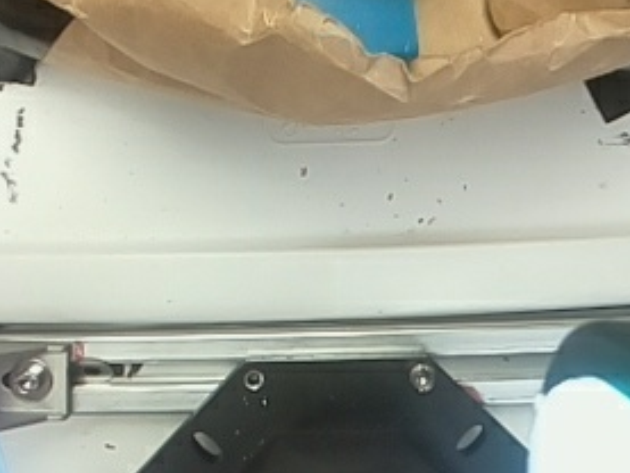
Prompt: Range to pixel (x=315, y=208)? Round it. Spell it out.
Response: Eleven inches

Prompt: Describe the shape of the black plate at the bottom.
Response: It has a flat top edge and sides that slope outward towards the bottom, like a trapezoid.

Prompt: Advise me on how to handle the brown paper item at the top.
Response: Grip it gently by its edge, since thin, crinkled paper can tear easily.

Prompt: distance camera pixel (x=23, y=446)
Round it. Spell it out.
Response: Eleven inches

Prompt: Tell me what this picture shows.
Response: Crinkled brown paper with something blue in it rests on a dirt-specked white surface, with a metal rail and a black bolted plate in front of it.

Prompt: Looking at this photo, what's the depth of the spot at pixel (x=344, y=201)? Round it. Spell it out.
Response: Eleven inches

